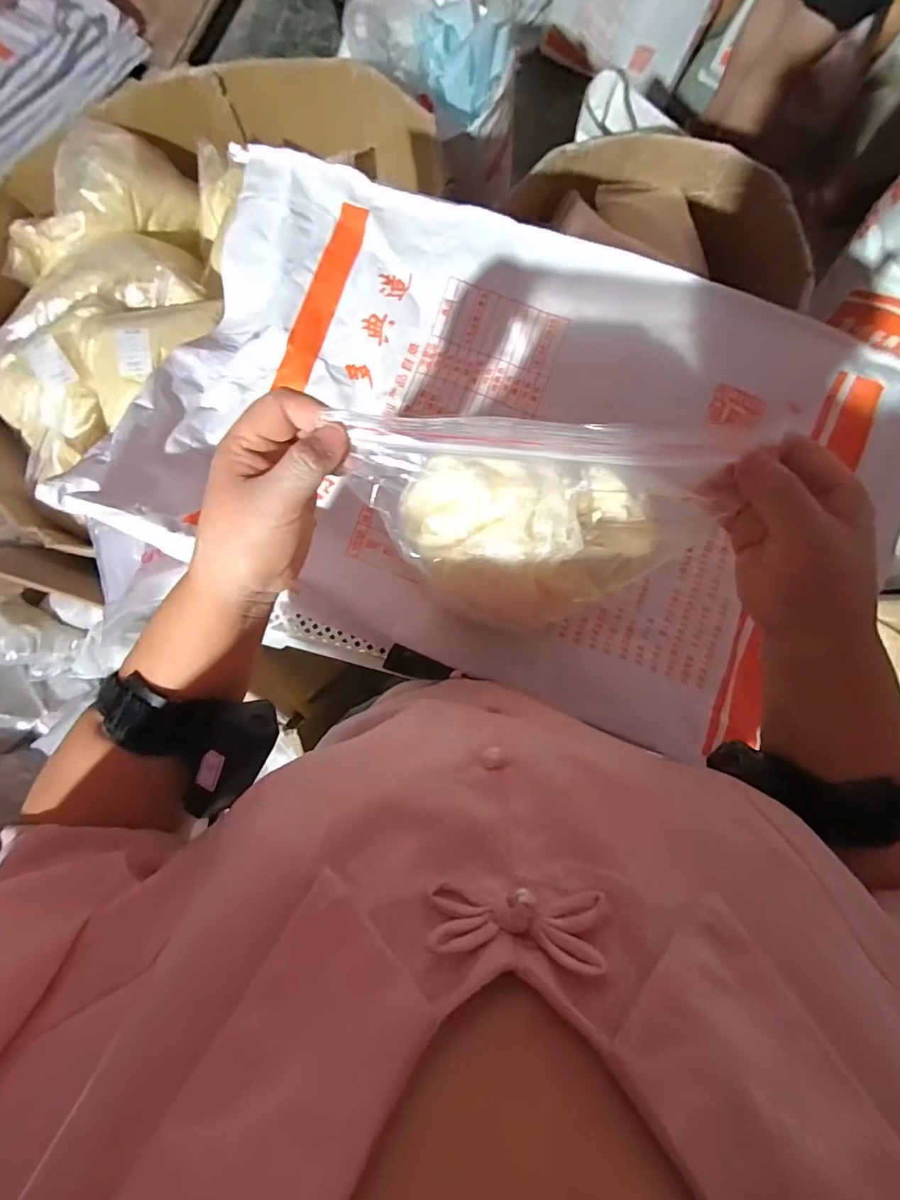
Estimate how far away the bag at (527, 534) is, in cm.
29.0
